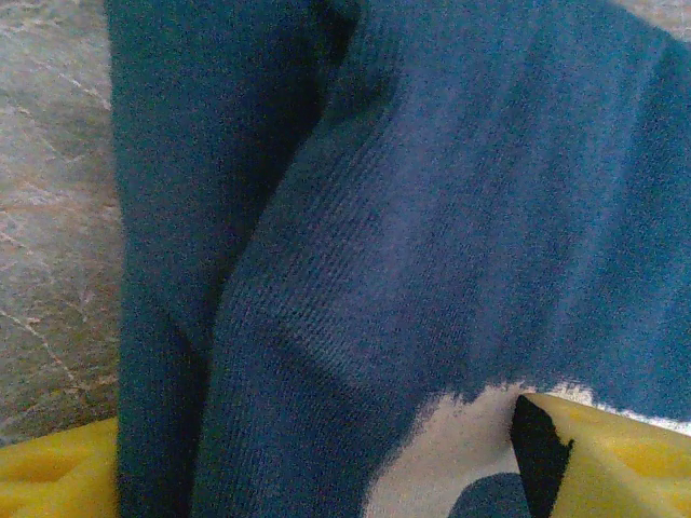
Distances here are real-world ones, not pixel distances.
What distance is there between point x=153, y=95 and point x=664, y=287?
Roughly 5.0 inches.

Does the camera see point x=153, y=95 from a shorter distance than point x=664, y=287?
Yes.

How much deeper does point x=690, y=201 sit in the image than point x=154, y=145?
Roughly 1.7 inches.

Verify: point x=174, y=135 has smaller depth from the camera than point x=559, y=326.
Yes.

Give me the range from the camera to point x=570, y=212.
Roughly 3.9 inches.

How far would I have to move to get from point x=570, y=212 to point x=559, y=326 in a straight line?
Roughly 1.1 inches.

